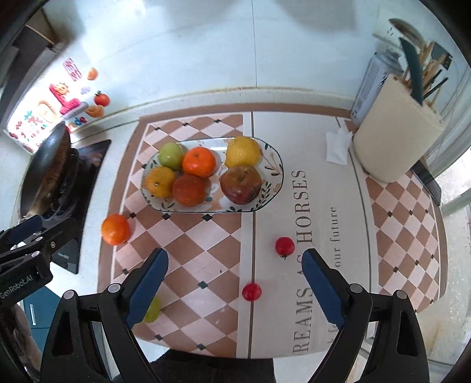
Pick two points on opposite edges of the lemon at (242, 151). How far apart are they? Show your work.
Real span ≈ 5.8 cm
Edge pixels: (226, 152), (259, 150)
Apparent span = sqrt((259 - 226)^2 + (152 - 150)^2) = 33 px
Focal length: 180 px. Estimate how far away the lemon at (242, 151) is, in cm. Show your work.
Distance from the camera = focal length * real span / apparent span = 180 * 5.8 / 33 = 31.6 cm
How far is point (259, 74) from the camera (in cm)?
35.4
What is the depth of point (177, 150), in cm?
32.9
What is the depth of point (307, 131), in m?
0.382
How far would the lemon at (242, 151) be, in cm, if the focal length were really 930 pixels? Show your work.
Distance from the camera = focal length * real span / apparent span = 930 * 5.8 / 33 = 163.5 cm
